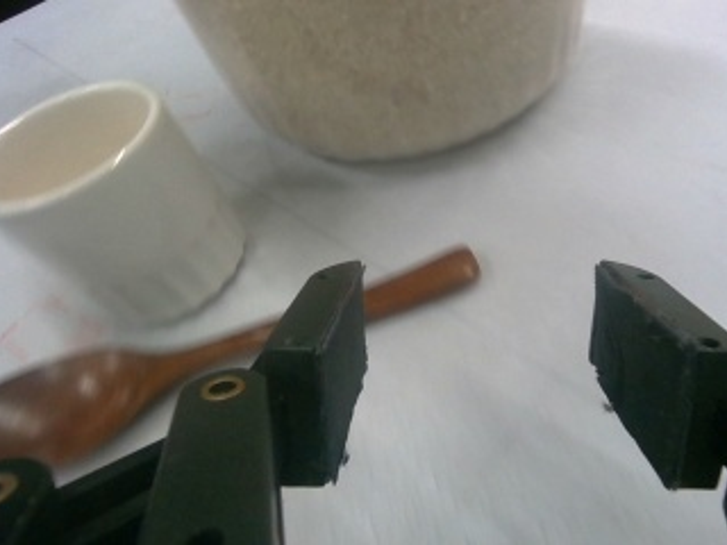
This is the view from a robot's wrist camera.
Give the 3D distance separating the cup at column 89, row 182 and the wooden spoon at column 48, row 414. (in inches) Leave out the unit.
Answer: 3.2
Am I right that the cup at column 89, row 182 is wider than 1 inch?
Answer: Yep
Tell me which of the cup at column 89, row 182 and the wooden spoon is more distant from the lens.
Answer: wooden spoon
